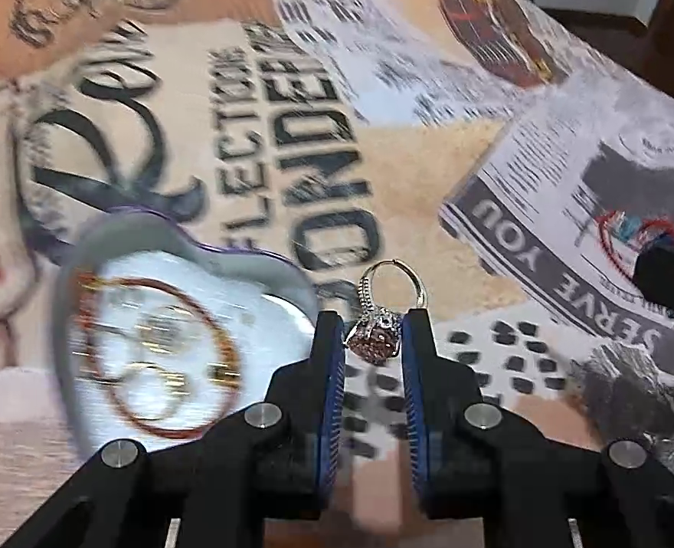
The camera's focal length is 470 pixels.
From the camera, how far is pixel <411, 540>? Measure in cm. Return JSON. -> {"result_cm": 14.9}
does the bedspread at <436, 166> exceed 58 cm in distance from the camera
Return JSON. -> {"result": false}
Do you think pixel <557, 455> or pixel <475, 8> is closer to the camera? Return JSON. -> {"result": "pixel <557, 455>"}
Looking at this photo, what's the depth of pixel <37, 80>? Measure in cm. Return JSON. -> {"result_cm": 35.2}
What's the z-distance of pixel <56, 119> from the camera? Measure in cm. Return JSON. -> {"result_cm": 22.5}
Where along the depth axis is pixel <666, 106>, counting from the camera? Measure in cm. Return JSON. -> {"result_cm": 31.1}
How far off is the bedspread at <436, 166> from pixel <475, 8>? Measure in cm. Return JSON. -> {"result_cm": 38.1}
